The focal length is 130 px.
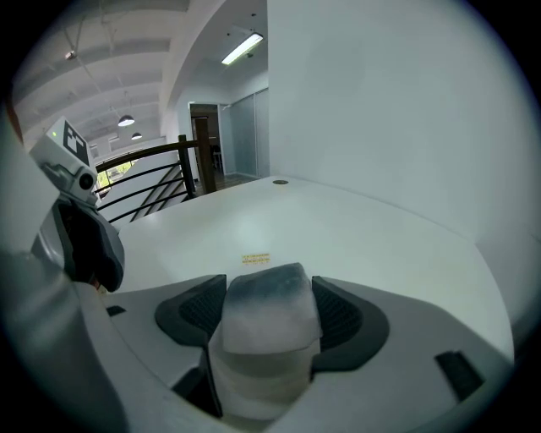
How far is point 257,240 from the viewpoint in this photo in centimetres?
19.3

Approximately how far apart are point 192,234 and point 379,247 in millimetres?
316

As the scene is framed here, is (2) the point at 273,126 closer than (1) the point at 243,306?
No

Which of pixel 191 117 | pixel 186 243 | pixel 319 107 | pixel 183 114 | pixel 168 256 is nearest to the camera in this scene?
pixel 168 256

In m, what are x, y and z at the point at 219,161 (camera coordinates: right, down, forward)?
(-2.032, -2.095, 4.586)

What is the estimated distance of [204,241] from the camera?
191mm

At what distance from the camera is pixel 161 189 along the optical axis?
2093 mm

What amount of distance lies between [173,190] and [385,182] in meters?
3.14

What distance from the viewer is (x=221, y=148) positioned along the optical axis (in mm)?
3887

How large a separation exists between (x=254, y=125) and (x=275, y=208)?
12.261ft

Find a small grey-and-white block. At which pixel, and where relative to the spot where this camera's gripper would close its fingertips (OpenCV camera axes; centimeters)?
(263, 325), offset (0.3, 1.0, -4.8)

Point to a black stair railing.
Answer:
[156, 183]

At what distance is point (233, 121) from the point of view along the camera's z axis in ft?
11.54

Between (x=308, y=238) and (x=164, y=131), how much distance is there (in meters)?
6.37

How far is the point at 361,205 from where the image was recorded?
28.8 centimetres

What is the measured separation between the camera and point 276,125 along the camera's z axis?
480mm

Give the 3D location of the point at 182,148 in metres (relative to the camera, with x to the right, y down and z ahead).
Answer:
(-1.014, -0.763, 1.179)

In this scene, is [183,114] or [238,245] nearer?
[238,245]

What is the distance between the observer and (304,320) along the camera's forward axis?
5.9cm
